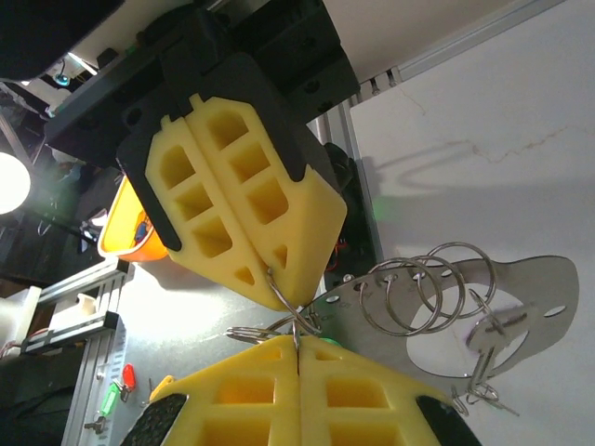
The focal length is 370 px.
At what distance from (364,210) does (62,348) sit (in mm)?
665

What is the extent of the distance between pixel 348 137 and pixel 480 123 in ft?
0.62

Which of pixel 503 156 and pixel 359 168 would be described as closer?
pixel 503 156

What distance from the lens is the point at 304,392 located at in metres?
0.07

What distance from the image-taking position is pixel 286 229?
98 mm

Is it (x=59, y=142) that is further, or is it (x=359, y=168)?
(x=359, y=168)

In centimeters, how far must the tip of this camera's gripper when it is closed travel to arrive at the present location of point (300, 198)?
4.0

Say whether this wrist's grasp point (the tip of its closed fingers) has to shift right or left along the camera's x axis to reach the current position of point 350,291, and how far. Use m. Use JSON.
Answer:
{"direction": "right", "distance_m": 0.019}

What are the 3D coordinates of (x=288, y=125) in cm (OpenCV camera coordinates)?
(-0.2, -2.6, 10.0)

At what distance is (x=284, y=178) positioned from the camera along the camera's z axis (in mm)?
98

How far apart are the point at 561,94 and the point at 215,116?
1.556 feet

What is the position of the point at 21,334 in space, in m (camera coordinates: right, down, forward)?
(-0.567, 0.232, 0.749)

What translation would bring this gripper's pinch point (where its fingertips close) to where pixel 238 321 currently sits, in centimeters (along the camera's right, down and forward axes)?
(-8.2, 10.4, 41.9)

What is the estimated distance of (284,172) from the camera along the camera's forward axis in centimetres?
9.8

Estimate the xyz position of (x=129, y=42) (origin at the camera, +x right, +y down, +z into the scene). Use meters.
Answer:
(-0.057, -0.062, 0.125)

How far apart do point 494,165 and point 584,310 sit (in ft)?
0.59

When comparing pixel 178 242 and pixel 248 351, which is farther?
pixel 178 242

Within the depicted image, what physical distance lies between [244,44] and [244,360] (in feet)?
0.34

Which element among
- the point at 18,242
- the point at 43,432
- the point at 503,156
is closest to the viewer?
the point at 503,156

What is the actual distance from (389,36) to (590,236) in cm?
43.7

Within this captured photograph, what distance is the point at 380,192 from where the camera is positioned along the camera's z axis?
0.49 meters

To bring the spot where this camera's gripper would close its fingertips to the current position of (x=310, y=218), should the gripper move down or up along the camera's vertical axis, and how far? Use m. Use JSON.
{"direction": "up", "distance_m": 0.035}

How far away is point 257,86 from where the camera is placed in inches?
3.99

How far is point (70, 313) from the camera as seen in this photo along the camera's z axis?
2.440 feet

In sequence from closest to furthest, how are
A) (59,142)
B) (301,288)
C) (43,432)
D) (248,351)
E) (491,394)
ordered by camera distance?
(248,351) → (301,288) → (59,142) → (491,394) → (43,432)

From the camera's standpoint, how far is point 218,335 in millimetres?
521

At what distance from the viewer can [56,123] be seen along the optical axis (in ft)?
0.41
